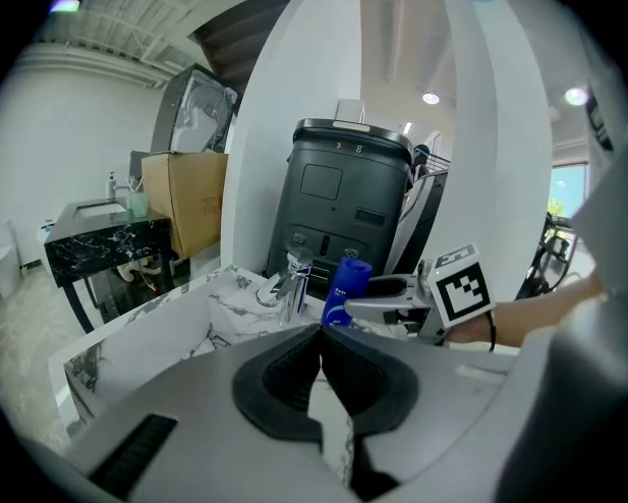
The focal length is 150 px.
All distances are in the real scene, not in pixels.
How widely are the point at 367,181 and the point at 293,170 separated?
0.311 metres

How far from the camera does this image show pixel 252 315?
1.024 ft

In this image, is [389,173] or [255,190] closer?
[389,173]

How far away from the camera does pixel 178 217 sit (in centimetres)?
51.3

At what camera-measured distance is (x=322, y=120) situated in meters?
0.454

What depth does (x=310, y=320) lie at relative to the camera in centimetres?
33.6

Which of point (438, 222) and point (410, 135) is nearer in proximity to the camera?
point (438, 222)

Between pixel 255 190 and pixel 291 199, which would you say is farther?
pixel 255 190

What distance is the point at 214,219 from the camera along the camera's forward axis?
678 millimetres

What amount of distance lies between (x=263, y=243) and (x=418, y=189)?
3.267 ft

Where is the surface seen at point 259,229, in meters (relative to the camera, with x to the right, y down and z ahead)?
(-0.307, -0.122, 0.825)

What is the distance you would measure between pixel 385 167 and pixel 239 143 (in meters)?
0.613

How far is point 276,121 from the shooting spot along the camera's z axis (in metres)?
0.627

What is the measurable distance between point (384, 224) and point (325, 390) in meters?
0.572

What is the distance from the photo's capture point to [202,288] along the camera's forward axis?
0.975ft

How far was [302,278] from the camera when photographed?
0.855ft

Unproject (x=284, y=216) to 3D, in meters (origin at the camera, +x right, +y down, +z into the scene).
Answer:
(-0.132, -0.157, 0.668)

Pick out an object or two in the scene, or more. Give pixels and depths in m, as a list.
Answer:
- faucet (293, 285): 0.248 m
